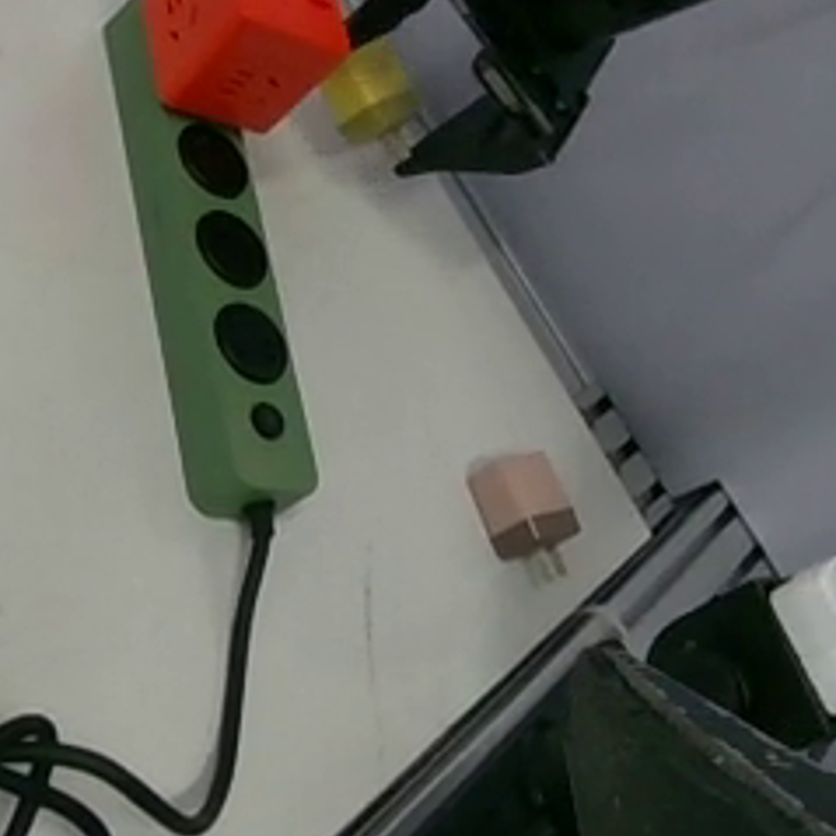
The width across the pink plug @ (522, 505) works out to 0.043 meters.
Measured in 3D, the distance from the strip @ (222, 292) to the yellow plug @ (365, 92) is 0.174 meters.
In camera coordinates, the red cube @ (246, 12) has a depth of 0.536 meters.
